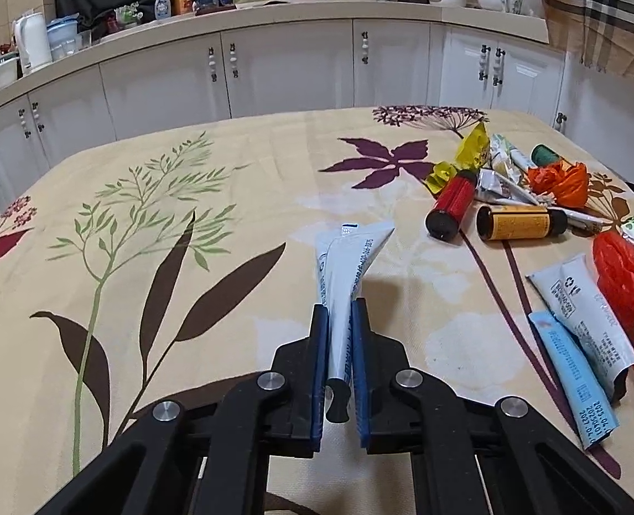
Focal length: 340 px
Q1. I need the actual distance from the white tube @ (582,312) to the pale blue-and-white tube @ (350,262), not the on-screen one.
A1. About 122 millimetres

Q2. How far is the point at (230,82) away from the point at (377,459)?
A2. About 1118 millimetres

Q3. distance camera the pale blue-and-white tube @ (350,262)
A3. About 140 millimetres

